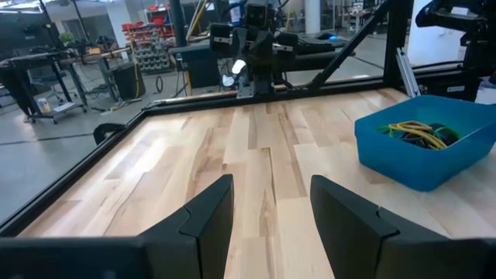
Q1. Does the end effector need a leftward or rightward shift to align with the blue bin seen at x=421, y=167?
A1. Right, judging by the image.

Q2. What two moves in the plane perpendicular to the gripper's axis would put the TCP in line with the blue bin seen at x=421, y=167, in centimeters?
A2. Move the gripper 16.9 cm to the right and 5.9 cm down.

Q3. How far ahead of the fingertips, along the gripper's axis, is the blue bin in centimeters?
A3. It's 14.1 cm.

